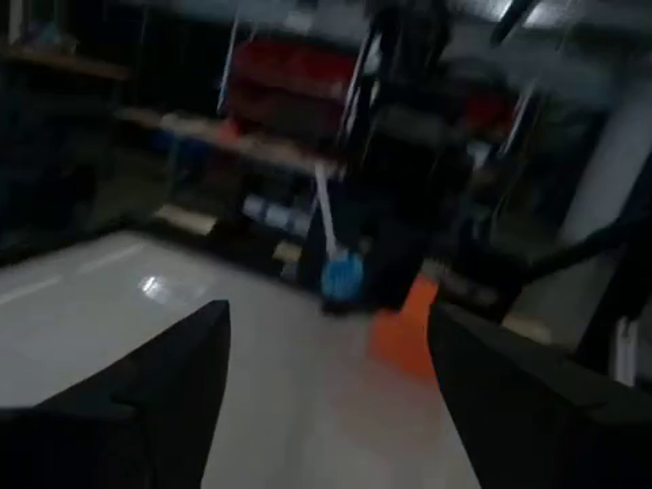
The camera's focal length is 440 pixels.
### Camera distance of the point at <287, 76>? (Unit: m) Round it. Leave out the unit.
3.3

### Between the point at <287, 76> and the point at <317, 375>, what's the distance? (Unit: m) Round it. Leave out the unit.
3.2

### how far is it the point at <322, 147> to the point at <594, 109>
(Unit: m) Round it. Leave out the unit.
2.0

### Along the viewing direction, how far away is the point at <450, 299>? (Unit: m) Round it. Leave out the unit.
0.3

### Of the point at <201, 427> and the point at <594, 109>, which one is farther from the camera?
point at <594, 109>

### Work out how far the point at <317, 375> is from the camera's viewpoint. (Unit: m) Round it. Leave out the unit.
0.5

